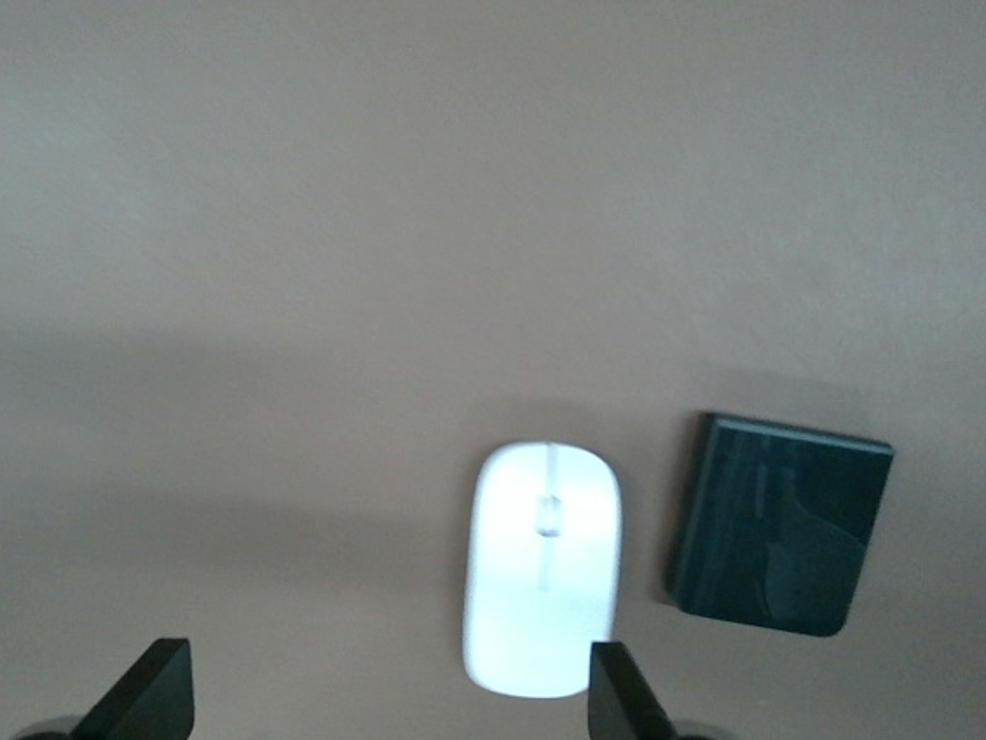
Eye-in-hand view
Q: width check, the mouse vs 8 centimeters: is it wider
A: No
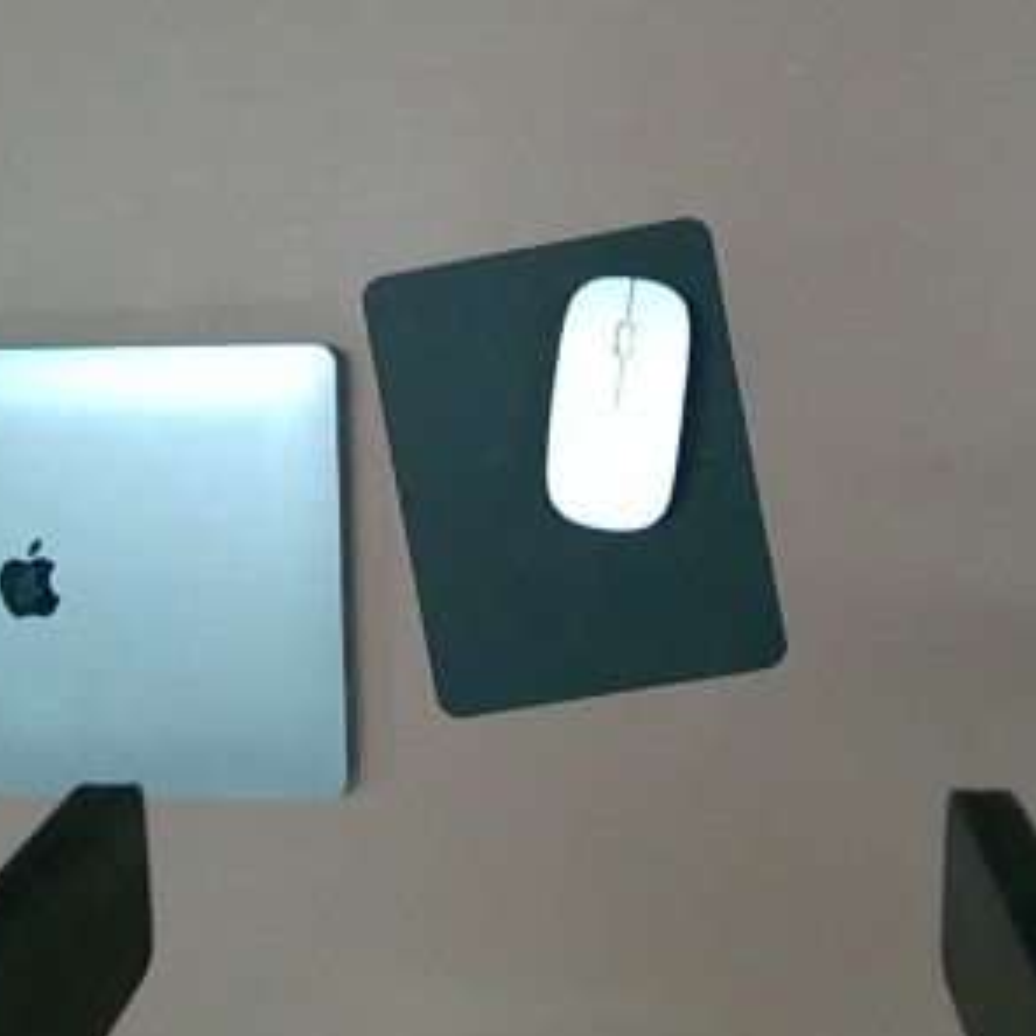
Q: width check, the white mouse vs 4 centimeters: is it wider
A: Yes
